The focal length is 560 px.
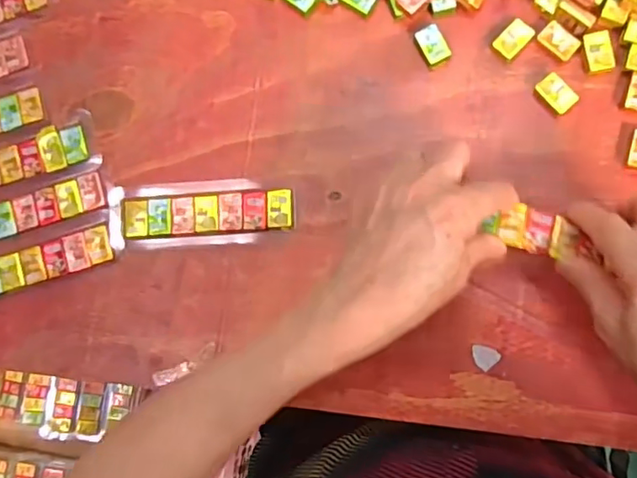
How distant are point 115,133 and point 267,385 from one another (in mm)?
238

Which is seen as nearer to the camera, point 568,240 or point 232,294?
point 568,240

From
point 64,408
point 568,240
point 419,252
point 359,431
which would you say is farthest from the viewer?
point 64,408

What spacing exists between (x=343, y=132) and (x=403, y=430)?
0.225m

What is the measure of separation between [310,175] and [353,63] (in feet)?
0.278

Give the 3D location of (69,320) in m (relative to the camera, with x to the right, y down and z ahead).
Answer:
(-0.177, 0.059, 0.406)

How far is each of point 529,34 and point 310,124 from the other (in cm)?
16.1

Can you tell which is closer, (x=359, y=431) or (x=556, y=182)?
(x=556, y=182)

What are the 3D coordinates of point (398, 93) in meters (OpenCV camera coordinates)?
(0.057, -0.100, 0.394)

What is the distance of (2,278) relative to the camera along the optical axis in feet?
1.342

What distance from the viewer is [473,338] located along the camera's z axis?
1.196ft

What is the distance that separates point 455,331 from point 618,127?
176 millimetres

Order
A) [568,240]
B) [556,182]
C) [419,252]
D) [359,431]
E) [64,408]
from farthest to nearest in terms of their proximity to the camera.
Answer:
[64,408], [359,431], [556,182], [568,240], [419,252]

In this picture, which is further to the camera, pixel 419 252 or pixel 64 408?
pixel 64 408

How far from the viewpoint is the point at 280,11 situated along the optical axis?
0.413 metres

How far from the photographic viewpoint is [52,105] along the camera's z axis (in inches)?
16.77

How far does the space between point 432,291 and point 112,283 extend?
23.7 cm

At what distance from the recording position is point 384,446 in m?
0.400

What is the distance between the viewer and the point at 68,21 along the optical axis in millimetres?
434

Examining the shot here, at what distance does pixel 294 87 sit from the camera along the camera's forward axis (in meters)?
0.404

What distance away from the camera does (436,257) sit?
279 millimetres

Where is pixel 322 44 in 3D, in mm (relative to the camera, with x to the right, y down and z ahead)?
(4, -137, 404)

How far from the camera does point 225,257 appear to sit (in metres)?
0.395
